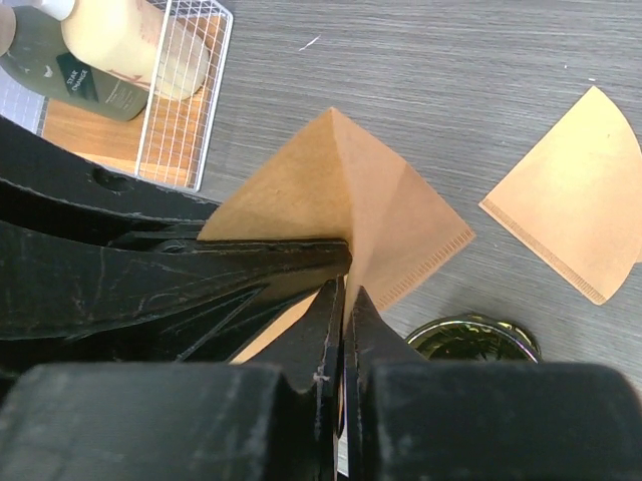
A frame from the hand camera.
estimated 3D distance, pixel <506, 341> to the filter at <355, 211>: 17.9 centimeters
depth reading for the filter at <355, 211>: 12.8 centimeters
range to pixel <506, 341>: 25.6 centimeters
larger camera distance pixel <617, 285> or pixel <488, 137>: Pixel <488, 137>
